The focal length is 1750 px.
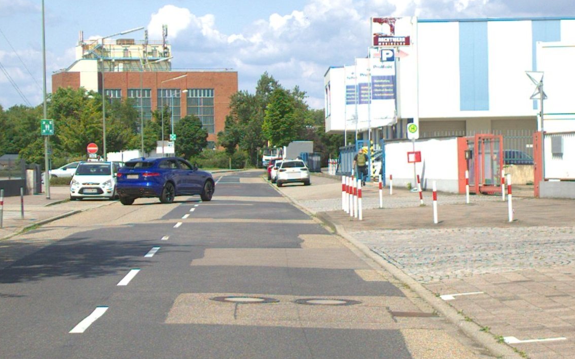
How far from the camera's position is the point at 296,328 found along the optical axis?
1667 centimetres

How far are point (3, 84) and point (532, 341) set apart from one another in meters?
64.1

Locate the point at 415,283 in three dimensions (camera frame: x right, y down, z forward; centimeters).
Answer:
(167, 135, 2281)

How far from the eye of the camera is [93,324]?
16811 millimetres

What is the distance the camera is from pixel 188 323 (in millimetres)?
17231

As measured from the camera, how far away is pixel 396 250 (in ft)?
100

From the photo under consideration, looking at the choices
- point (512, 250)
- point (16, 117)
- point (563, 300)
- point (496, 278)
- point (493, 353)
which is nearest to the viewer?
point (493, 353)

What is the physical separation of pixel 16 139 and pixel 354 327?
6212 centimetres

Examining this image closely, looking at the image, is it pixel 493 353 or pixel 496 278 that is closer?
pixel 493 353

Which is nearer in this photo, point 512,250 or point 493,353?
point 493,353

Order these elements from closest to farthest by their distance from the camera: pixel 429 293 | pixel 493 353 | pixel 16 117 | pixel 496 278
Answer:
1. pixel 493 353
2. pixel 429 293
3. pixel 496 278
4. pixel 16 117

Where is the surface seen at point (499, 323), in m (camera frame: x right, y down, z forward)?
(2.07, 1.40, 17.08)

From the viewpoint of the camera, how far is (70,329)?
16.2 metres

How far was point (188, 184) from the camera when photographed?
6224 cm

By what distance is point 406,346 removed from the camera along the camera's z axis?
15.3m

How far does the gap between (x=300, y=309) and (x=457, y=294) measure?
2.71 meters

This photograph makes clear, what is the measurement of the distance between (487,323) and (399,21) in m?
54.9

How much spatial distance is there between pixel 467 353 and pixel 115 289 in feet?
25.0

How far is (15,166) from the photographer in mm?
70941

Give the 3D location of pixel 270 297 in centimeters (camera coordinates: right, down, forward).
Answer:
(-20, 136, 2032)

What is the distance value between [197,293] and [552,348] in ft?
21.9

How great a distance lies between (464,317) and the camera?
18061 millimetres
